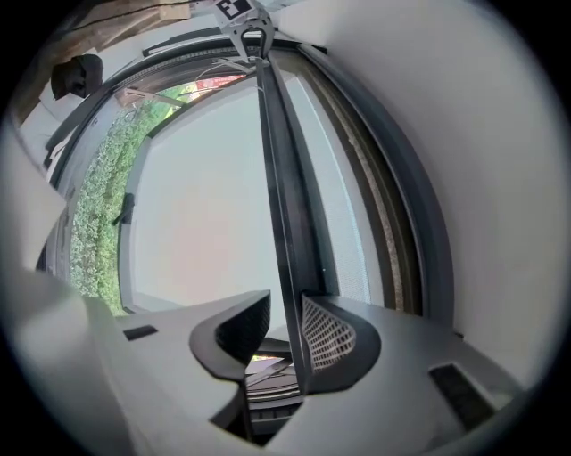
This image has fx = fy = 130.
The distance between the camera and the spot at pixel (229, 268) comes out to twenty-five centimetres.
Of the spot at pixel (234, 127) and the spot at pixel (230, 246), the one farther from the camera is the spot at pixel (234, 127).
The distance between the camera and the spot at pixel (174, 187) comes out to thirty-three centimetres.
